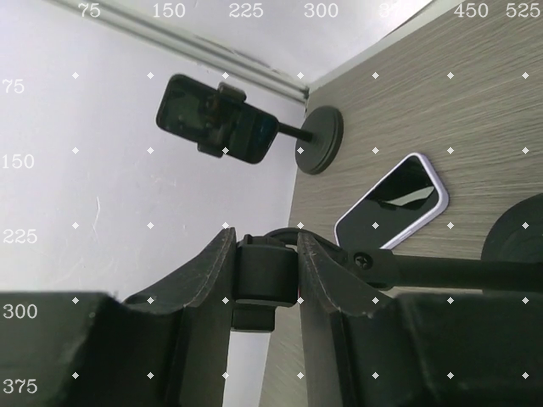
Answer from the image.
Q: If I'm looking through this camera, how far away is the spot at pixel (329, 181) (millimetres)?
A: 497 millimetres
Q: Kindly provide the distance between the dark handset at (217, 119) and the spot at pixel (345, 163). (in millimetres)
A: 187 millimetres
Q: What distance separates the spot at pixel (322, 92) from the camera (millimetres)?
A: 573 millimetres
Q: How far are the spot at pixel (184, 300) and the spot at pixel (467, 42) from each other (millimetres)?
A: 387 millimetres
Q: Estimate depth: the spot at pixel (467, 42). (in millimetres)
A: 335 millimetres
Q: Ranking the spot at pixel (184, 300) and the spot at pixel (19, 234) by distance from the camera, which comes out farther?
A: The spot at pixel (19, 234)
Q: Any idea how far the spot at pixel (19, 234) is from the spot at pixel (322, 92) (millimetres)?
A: 512 millimetres
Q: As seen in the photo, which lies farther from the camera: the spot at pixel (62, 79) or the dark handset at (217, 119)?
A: The spot at pixel (62, 79)
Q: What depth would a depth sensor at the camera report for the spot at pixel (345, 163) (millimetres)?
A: 471 millimetres
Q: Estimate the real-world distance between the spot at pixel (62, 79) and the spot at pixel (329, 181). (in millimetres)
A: 427 millimetres
